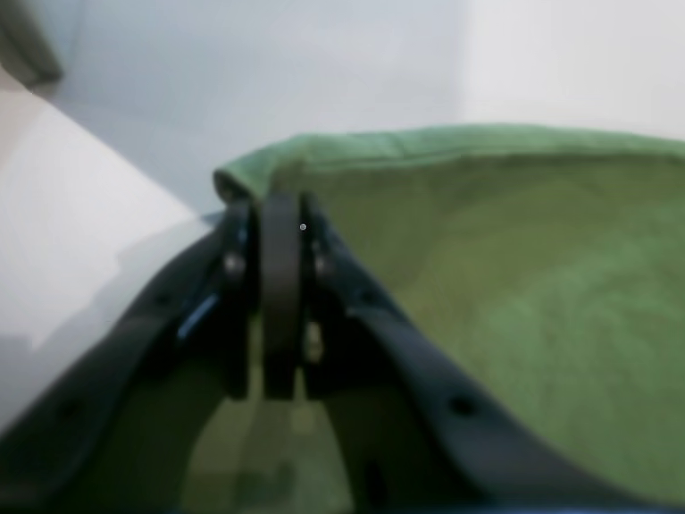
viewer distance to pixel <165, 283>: 0.09 m
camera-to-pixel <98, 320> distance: 0.18 m
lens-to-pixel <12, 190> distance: 0.18 m
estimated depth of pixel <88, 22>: 0.20 m
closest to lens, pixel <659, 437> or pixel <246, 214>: pixel <246, 214>
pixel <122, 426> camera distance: 0.06 m
